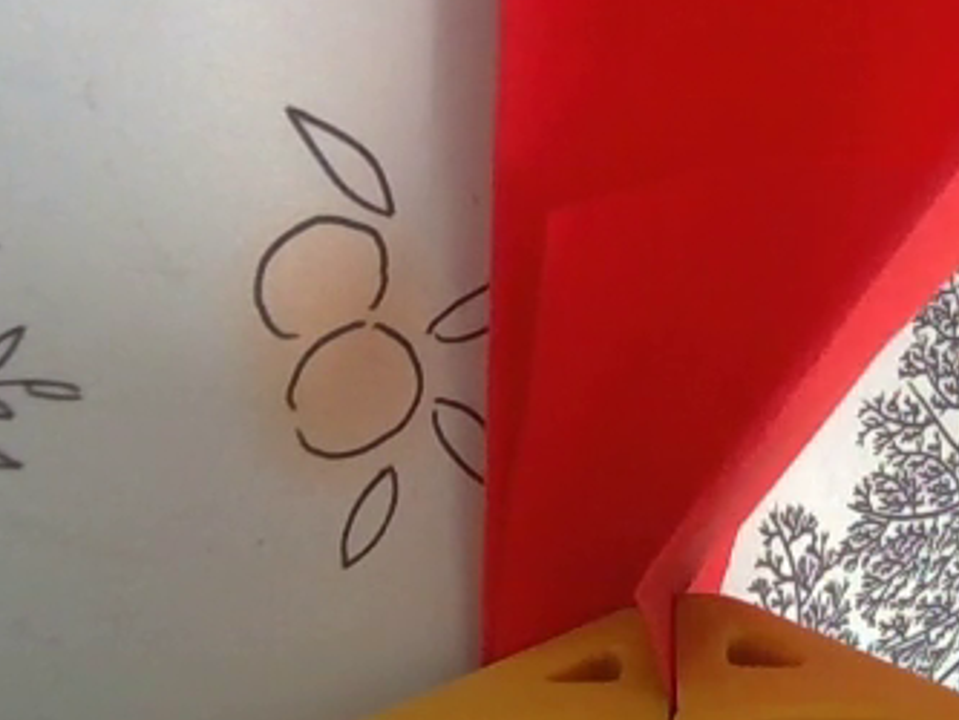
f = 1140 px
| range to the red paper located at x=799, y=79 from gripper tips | 2.0 inches. |
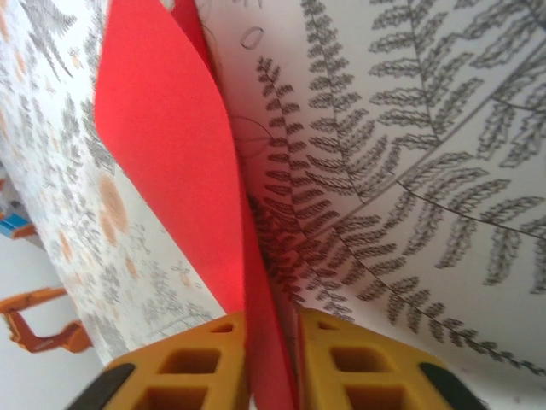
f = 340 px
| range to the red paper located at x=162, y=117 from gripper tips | 3.1 inches. |
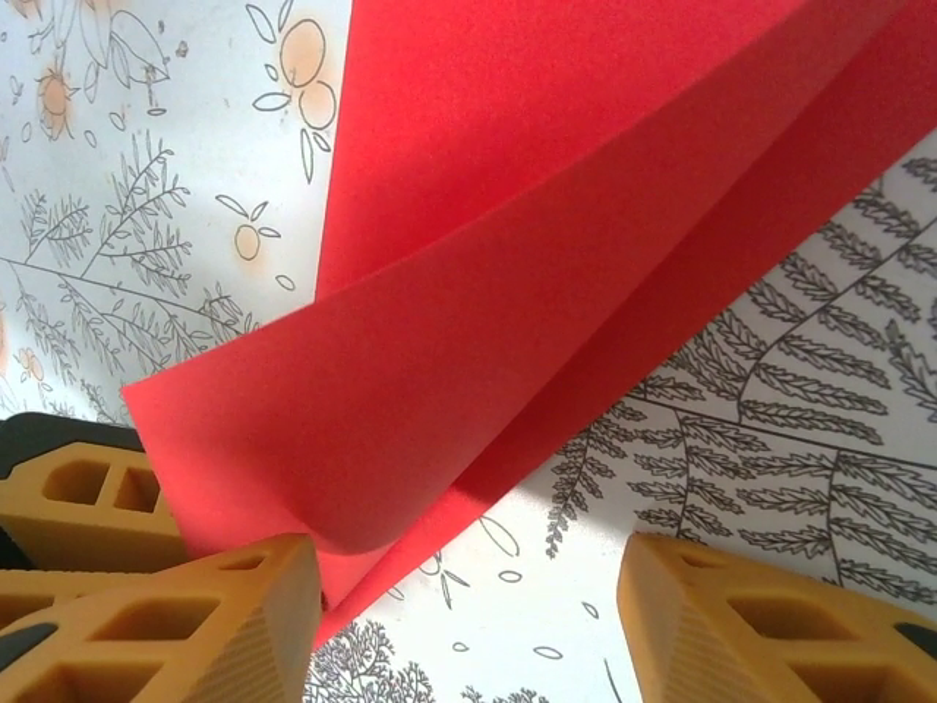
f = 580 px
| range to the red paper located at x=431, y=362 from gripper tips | 1.5 inches. |
